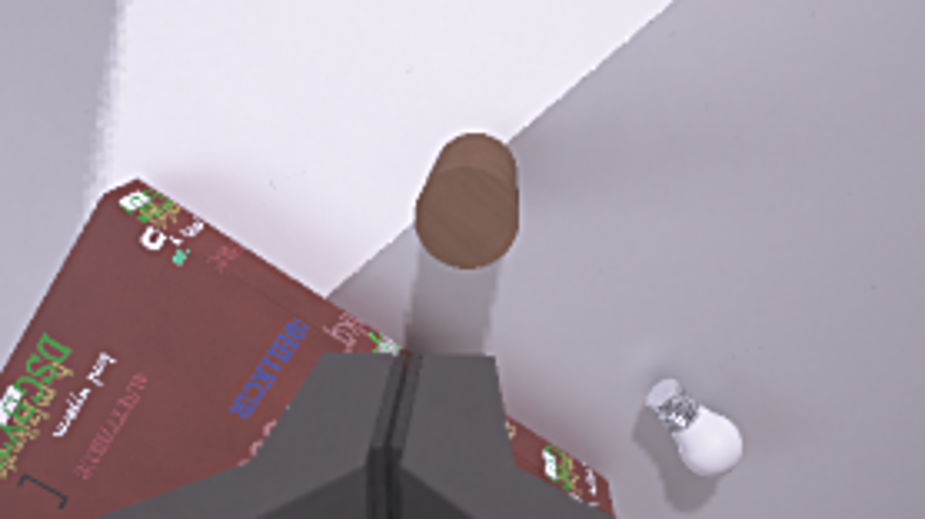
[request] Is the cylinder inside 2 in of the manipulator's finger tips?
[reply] no
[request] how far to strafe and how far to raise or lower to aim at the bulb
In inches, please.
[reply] 3.2 to the right, 3.7 down
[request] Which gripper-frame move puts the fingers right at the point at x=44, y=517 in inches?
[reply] 6.0 to the left, 5.0 down, 5.9 forward
